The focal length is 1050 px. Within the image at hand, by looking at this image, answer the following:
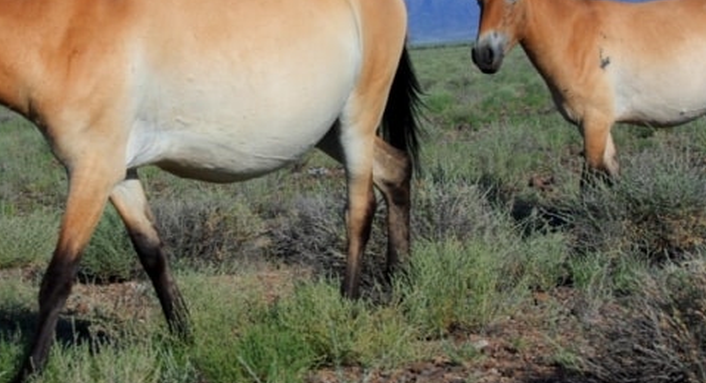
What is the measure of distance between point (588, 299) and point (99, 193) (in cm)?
269

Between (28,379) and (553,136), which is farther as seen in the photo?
(553,136)

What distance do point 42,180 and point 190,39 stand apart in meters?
8.29

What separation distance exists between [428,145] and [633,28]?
5804 millimetres

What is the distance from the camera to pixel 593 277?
586 cm

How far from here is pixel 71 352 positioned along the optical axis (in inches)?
183

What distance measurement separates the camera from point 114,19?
4754 mm

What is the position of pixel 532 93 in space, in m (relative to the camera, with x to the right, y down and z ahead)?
(3.96, -2.17, 23.41)

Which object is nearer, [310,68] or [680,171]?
[310,68]

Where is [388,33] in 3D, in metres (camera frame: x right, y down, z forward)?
(0.21, -0.96, 6.33)

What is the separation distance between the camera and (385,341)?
5061 millimetres

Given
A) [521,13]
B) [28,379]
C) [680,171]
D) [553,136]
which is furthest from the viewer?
[553,136]

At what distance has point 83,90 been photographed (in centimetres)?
460

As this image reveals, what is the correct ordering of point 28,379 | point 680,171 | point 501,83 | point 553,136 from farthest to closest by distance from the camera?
point 501,83 → point 553,136 → point 680,171 → point 28,379

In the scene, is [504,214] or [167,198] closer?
[504,214]

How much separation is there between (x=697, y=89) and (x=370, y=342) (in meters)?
5.29

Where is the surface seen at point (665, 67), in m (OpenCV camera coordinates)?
(2.63, -1.05, 8.99)

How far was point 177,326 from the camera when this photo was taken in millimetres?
5249

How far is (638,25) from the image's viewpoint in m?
9.05

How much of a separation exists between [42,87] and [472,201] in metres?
3.67

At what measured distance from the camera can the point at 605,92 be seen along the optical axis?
342 inches

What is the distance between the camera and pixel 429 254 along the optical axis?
6.12 metres

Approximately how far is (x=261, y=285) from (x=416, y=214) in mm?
1338
